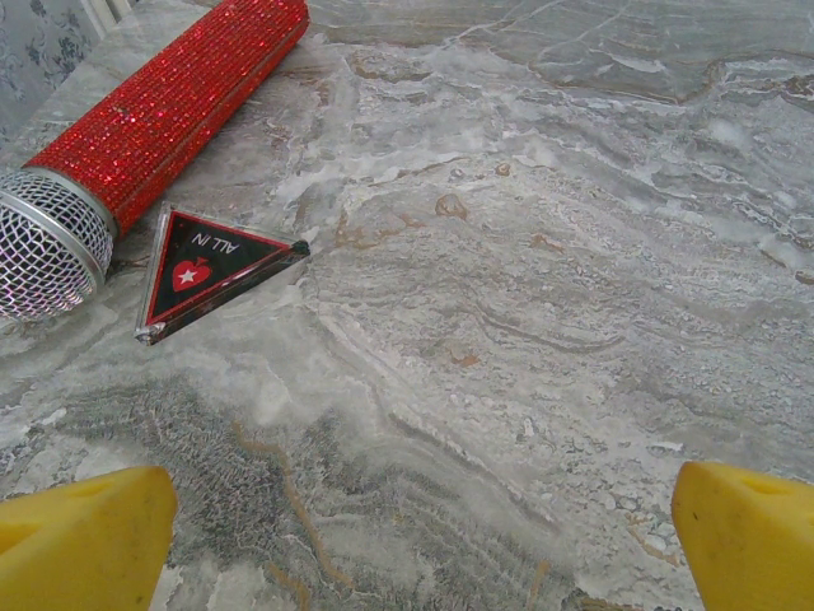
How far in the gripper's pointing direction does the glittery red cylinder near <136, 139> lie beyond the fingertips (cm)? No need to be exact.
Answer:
14cm.
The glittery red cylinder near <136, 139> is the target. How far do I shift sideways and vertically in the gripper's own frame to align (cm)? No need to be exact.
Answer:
11cm left, then 4cm up.
